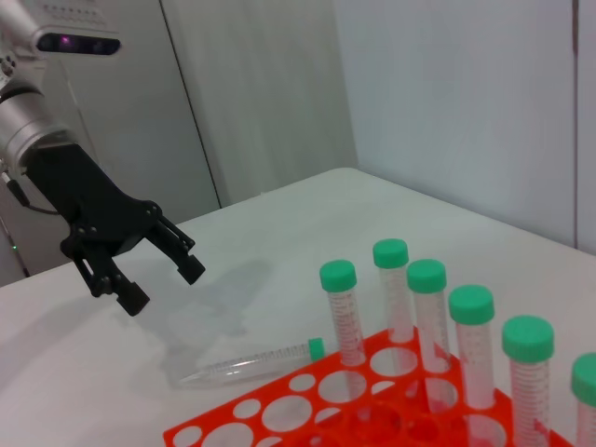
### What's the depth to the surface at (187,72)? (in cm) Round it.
139 centimetres

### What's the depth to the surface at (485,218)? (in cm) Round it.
60 centimetres

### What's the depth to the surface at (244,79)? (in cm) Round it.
116 centimetres

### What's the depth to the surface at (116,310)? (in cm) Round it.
56 centimetres

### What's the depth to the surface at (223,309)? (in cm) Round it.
53 centimetres

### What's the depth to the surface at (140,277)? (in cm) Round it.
62 centimetres

